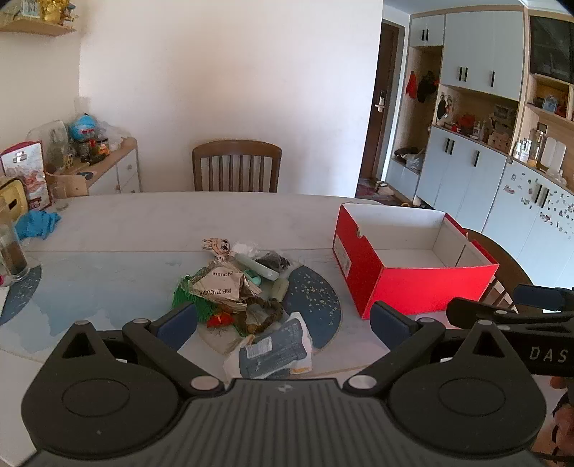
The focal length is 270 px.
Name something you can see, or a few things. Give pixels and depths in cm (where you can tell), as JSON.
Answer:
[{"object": "pale green stick", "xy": [262, 267], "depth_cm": 44.3}, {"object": "blue-and-white pouch", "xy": [276, 348], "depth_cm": 29.5}, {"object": "red box", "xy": [423, 287], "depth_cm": 38.2}, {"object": "dark blue round placemat", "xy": [319, 298], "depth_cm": 44.6}, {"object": "green tassel", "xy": [190, 298]}, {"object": "pale table", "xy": [143, 222], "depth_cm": 59.6}]

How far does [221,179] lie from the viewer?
53.24 inches

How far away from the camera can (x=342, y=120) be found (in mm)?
1368

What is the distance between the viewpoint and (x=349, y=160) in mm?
1509

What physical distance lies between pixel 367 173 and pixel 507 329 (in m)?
3.494

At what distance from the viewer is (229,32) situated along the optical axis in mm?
1001

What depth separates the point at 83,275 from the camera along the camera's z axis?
16.11 inches

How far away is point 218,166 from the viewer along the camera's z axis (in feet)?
4.319

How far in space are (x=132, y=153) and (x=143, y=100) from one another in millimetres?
282

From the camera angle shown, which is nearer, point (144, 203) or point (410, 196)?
point (144, 203)

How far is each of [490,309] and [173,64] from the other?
1.442 m

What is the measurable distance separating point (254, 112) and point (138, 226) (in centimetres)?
94.0

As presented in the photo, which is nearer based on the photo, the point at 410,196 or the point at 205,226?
the point at 205,226

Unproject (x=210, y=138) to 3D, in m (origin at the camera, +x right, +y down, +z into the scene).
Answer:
(-0.389, -0.523, 1.285)

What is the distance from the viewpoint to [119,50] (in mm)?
901

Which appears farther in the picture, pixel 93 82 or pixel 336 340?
pixel 93 82

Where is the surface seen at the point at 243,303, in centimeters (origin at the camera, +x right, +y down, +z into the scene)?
(-5.7, 8.8, 35.9)

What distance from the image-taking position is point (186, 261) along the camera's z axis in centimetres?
49.1
